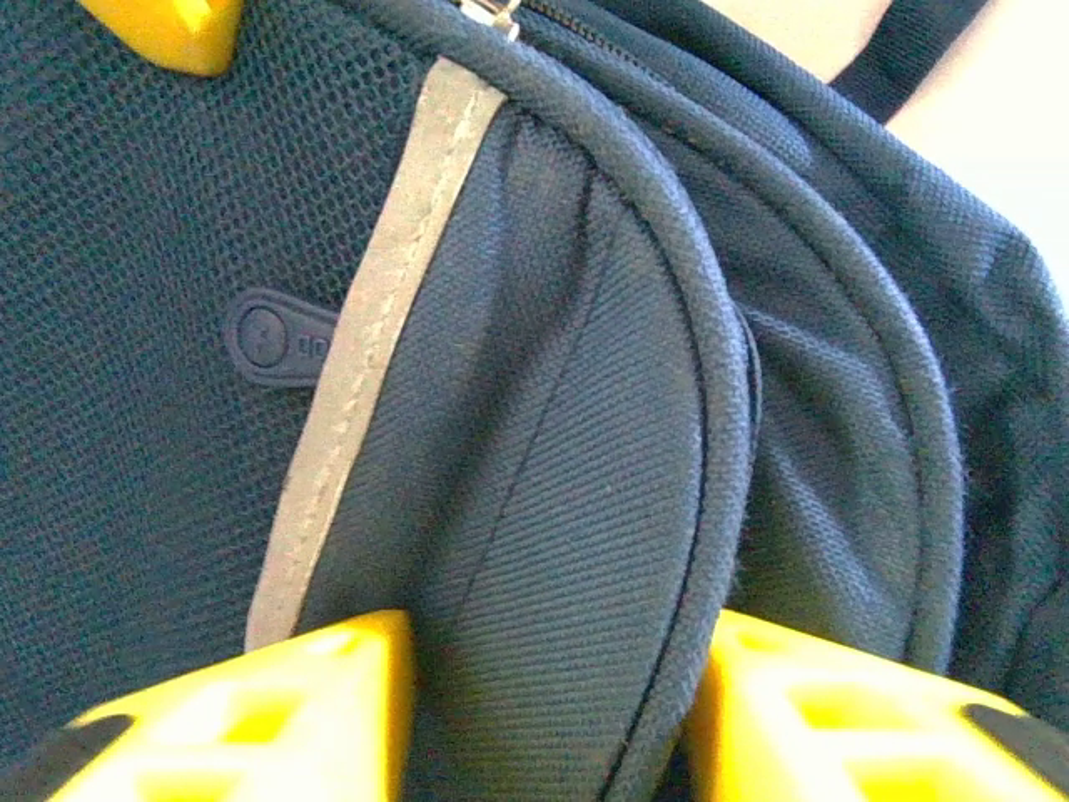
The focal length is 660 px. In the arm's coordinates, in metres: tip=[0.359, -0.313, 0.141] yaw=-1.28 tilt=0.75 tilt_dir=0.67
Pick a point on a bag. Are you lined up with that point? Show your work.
Bag: at (714, 351)
Spot straight below the gripper: (546, 644)
Gap right in the image ≈ 0.027 m
Gap up in the image ≈ 0.035 m
Image right, in the arm's axes = (cos(yaw), sin(yaw)) = (cos(-1.28), sin(-1.28)) = (0.287, -0.958)
Image up, in the arm's axes = (-sin(yaw), cos(yaw)) = (0.958, 0.287)
Move = gap right × image right + gap up × image up = 0.027 × (0.287, -0.958) + 0.035 × (0.958, 0.287) = (0.041, -0.016) m
Goal = tip + move = (0.359, -0.313) + (0.041, -0.016) = (0.400, -0.329) m
Length of the move = √(0.041² + (-0.016)²) = 0.044 m
Lined up (within 0.02 m)? 0.044 ≥ 0.02, so no
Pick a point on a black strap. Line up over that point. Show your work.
Black strap: at (919, 32)
Spot straight below the gripper: (546, 644)
Gap right in the image ≈ 0.088 m
Gap up in the image ≈ 0.169 m
Image right, in the arm's axes = (cos(yaw), sin(yaw)) = (cos(-1.28), sin(-1.28)) = (0.287, -0.958)
Image up, in the arm's axes = (-sin(yaw), cos(yaw)) = (0.958, 0.287)
Move = gap right × image right + gap up × image up = 0.088 × (0.287, -0.958) + 0.169 × (0.958, 0.287) = (0.187, -0.036) m
Goal = tip + move = (0.359, -0.313) + (0.187, -0.036) = (0.546, -0.349) m
Length of the move = √(0.187² + (-0.036)²) = 0.190 m
Lined up already (within 0.02 m)? 0.190 ≥ 0.02, so no
